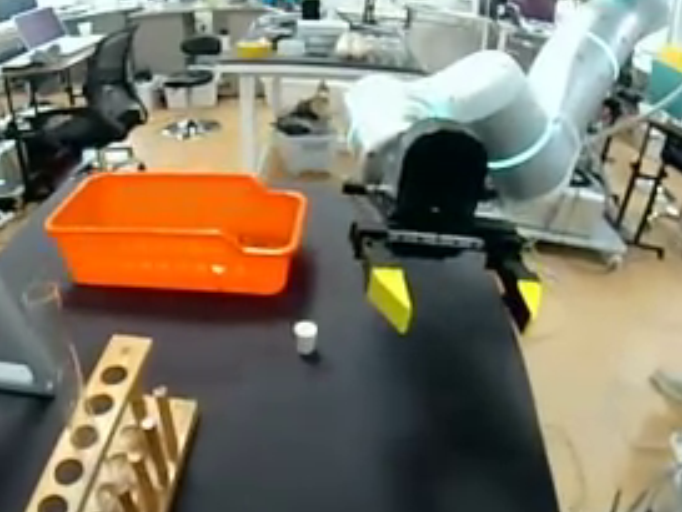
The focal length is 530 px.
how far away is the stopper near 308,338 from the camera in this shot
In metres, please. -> ~0.51 m
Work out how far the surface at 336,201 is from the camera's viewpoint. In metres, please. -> ~0.81 m
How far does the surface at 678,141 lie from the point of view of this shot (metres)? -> ~2.49 m
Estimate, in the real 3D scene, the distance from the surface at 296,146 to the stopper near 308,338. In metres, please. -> ~2.14 m
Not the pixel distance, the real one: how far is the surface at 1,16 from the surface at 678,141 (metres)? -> ~5.86 m
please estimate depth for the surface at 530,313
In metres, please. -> ~0.35 m
